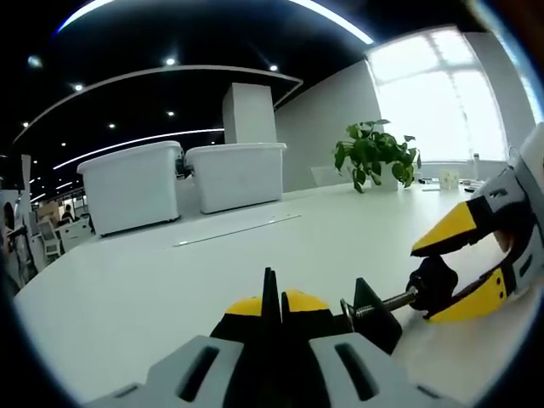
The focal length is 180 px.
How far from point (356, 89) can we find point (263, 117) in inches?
64.46

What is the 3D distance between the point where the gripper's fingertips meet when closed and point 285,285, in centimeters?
4.5

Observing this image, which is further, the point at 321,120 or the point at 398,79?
the point at 321,120

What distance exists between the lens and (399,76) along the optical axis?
1.50m

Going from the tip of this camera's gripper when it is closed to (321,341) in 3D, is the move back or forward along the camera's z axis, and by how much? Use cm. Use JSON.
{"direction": "back", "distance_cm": 7.3}

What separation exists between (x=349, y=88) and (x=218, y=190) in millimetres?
2765

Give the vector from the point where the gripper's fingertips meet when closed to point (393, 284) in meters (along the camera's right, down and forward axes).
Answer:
(0.106, 0.019, 0.002)

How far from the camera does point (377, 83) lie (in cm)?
183.0

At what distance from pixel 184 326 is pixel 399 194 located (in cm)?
72.9

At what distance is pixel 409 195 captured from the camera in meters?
0.51

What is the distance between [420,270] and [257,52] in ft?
10.34

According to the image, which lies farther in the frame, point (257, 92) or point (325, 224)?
point (257, 92)

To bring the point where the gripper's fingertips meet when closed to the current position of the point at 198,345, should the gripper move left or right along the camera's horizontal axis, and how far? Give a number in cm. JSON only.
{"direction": "left", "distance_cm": 2.8}

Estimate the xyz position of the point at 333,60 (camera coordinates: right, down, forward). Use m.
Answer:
(0.976, -2.558, 2.270)

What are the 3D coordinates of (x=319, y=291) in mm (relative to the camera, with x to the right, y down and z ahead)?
(36, 75, 144)

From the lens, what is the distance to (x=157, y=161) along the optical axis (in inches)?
19.20

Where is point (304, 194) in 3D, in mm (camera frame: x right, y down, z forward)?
(129, -59, 864)

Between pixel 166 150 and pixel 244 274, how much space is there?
0.52m

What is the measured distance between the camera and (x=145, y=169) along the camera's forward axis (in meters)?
0.47

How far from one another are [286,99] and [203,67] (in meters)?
2.22

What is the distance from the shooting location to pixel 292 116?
3.65 m

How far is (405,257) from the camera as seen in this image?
0.532 ft

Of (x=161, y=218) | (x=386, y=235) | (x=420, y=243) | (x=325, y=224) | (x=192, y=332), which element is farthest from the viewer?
(x=161, y=218)

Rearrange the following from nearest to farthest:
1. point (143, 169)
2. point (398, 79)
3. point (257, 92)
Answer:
point (143, 169) < point (398, 79) < point (257, 92)

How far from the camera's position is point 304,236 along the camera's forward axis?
0.29 meters

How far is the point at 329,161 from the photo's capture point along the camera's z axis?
118.57 inches

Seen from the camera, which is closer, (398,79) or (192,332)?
(192,332)
